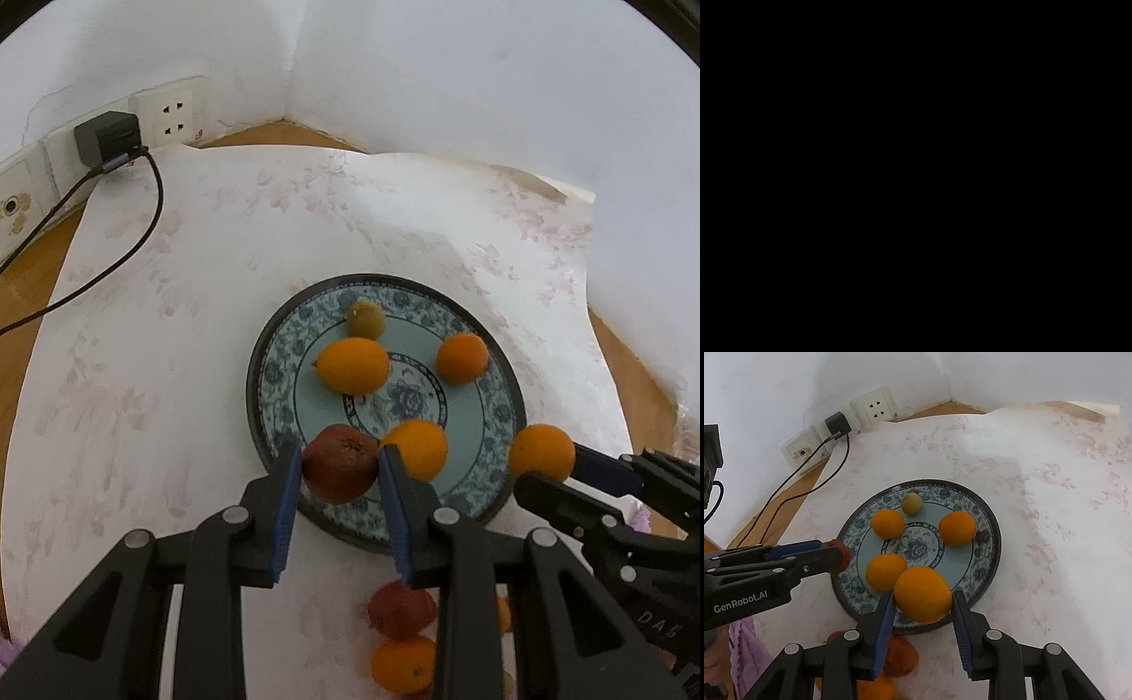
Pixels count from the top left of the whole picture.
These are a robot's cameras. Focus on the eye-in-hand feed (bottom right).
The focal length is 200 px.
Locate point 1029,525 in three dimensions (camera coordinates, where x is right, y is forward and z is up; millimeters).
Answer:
(117, 191, 3)

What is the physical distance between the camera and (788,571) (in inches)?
4.06

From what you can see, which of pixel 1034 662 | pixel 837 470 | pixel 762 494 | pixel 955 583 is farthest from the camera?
pixel 762 494

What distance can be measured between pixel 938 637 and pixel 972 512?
5.02 inches

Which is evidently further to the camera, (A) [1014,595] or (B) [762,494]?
(B) [762,494]

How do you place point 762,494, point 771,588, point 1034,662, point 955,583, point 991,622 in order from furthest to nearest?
point 762,494, point 955,583, point 991,622, point 771,588, point 1034,662

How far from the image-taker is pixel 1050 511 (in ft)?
0.638

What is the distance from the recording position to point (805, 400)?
31.3 cm

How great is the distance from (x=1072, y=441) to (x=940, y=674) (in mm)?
330

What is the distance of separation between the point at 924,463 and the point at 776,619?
0.309 meters

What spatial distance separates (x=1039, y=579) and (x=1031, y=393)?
289mm

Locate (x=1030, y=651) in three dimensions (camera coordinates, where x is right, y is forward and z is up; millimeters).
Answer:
(46, 62, -50)

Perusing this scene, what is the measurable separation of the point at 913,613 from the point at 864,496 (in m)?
0.221

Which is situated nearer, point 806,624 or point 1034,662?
point 1034,662

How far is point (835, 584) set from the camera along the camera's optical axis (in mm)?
188

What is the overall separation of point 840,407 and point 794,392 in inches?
4.41

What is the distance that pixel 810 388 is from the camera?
301mm

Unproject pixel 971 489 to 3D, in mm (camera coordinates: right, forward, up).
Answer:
(66, 243, 46)

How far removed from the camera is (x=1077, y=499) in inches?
7.60

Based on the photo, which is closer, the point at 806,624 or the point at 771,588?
the point at 771,588

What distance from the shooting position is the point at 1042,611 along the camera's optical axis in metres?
0.138

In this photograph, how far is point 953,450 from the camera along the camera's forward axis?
0.304 meters

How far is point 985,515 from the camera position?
0.194 meters
